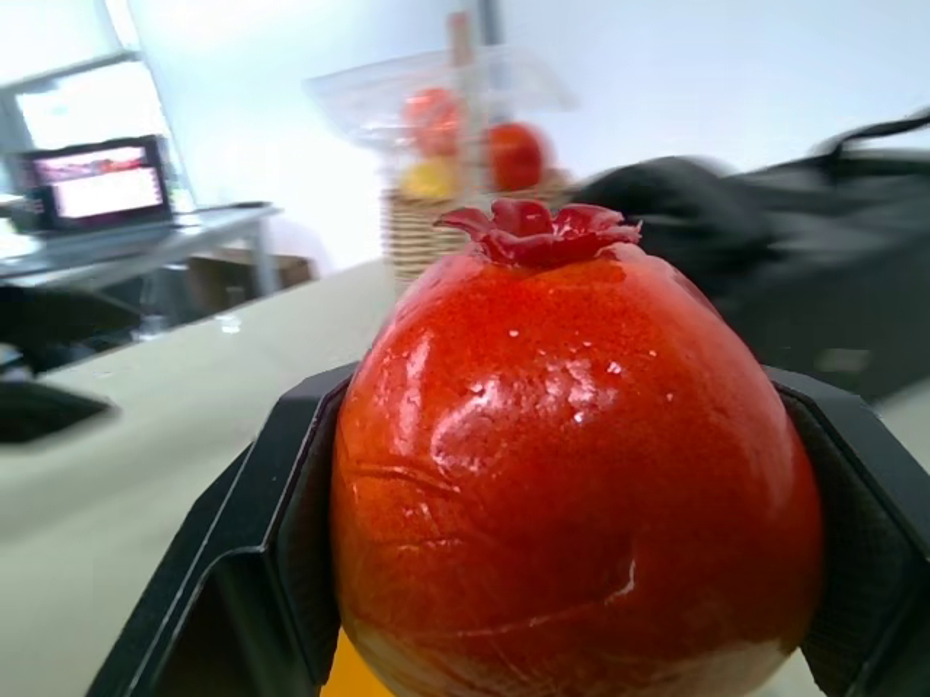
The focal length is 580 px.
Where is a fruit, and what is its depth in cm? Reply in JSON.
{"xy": [576, 511], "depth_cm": 5.8}
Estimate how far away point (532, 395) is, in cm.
6.1
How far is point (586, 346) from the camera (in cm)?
6.3
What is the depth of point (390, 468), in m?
0.063
